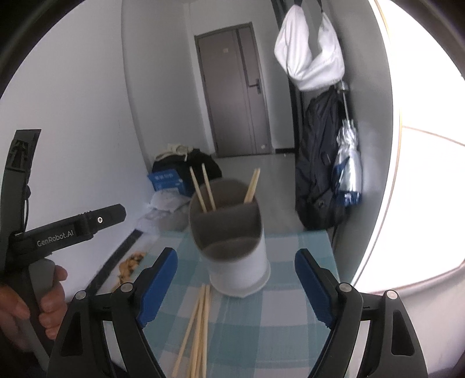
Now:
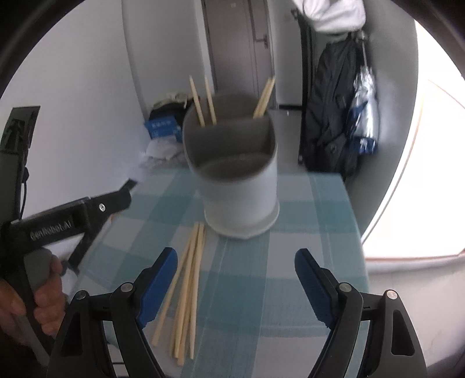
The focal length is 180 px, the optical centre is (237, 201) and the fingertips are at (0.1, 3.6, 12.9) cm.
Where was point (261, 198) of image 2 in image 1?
[254, 268]
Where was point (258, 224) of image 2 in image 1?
[253, 285]
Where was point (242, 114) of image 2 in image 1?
[235, 201]
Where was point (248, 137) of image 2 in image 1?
[241, 221]
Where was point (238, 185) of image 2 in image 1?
[235, 262]
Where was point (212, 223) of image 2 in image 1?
[216, 286]
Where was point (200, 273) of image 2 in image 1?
[208, 324]
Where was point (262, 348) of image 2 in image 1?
[258, 376]
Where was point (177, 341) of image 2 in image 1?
[192, 374]
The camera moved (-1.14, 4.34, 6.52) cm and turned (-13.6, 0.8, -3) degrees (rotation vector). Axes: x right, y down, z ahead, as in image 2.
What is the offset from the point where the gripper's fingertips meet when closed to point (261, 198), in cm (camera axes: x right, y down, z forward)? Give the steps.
In image 1: (254, 268)
Lens distortion: too large to triangulate
Estimated depth ~ 21.1 cm
Right of the camera = (x - centre x) * depth / focal length = (261 - 237) * 21.1 / 180 = 2.8 cm
Down from the camera = (y - centre y) * depth / focal length = (198 - 201) * 21.1 / 180 = -0.4 cm
From the fingertips = (right, down, depth) - fingertips = (2.8, -0.4, 21.1) - (0.1, 3.6, 12.9) = (2.7, -4.0, 8.2) cm
Is that point where the fingertips would close? no
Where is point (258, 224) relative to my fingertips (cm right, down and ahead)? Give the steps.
In image 1: (253, 285)
Lens distortion: too large to triangulate
Estimated depth ~ 23.6 cm
Right of the camera = (x - centre x) * depth / focal length = (258 - 237) * 23.6 / 180 = 2.8 cm
Down from the camera = (y - centre y) * depth / focal length = (224 - 201) * 23.6 / 180 = 3.0 cm
From the fingertips = (right, down, depth) - fingertips = (2.8, 3.0, 23.6) - (0.1, 3.6, 12.9) = (2.7, -0.6, 10.7) cm
Is that point where the fingertips would close? no
